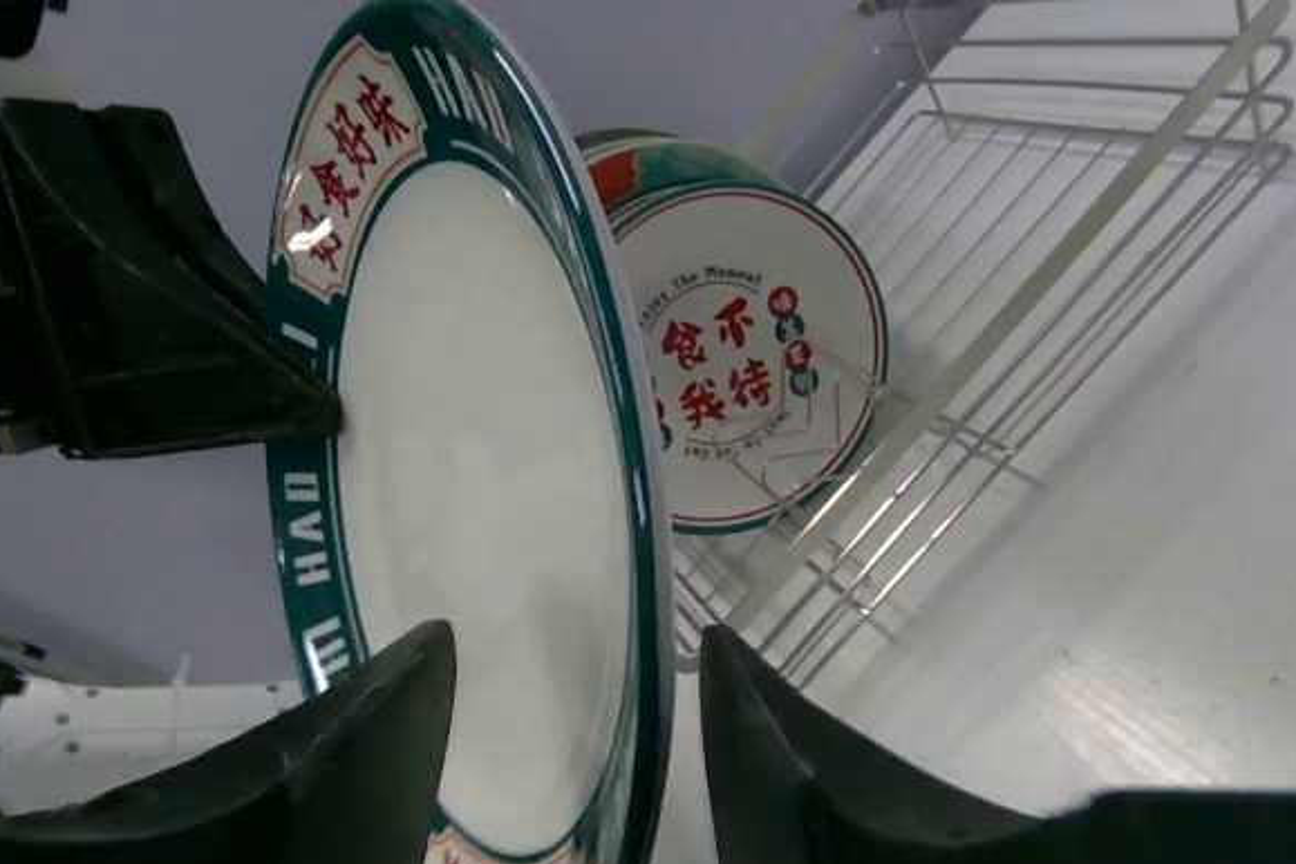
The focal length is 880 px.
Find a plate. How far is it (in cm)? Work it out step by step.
Position in the image: (755, 292)
Endpoints: (732, 184), (795, 500)
Size in the image = sqrt((795 - 732)^2 + (500 - 184)^2) = 322 px
Real size: about 18.0 cm
Depth = focal length * real size / size in the image = 880 * 18.0 / 322 = 49.2 cm
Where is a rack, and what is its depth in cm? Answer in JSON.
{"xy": [1039, 184], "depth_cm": 53.6}
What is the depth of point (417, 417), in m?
0.219
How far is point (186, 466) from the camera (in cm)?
74.1
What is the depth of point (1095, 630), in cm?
38.3
